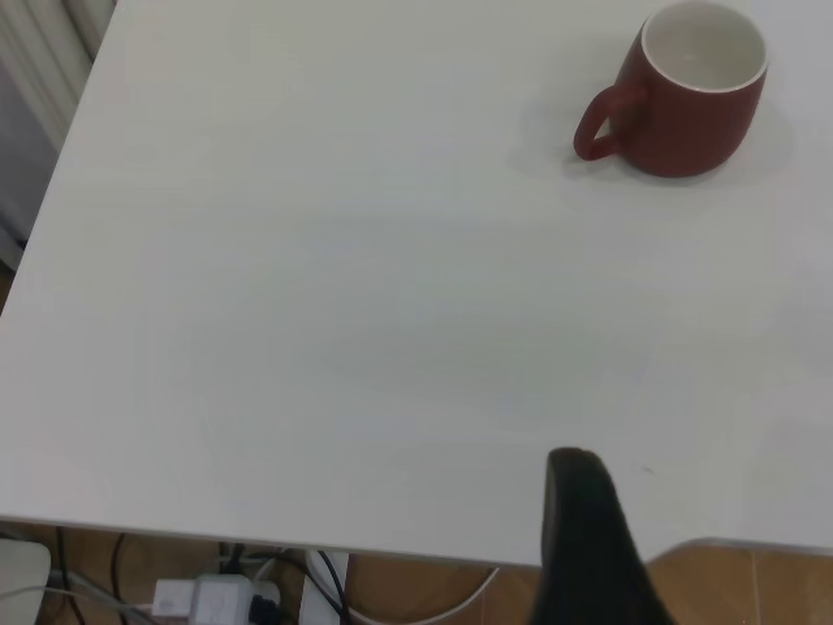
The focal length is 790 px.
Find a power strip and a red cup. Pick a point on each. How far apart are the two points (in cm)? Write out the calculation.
Power strip: pixel (215, 599), depth ~ 125.5 cm
Red cup: pixel (690, 98), depth ~ 49.2 cm
Gap in the image plane ~ 75.2 cm
Depth gap = 125.5 - 49.2 = 76.3 cm
Straight-line distance = sqrt(gap in the image plane**2 + depth gap**2) = sqrt(75.2**2 + 76.3**2) = 107.1 cm
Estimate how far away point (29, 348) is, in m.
0.510
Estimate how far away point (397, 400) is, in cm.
49.1
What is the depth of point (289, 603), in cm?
134.2
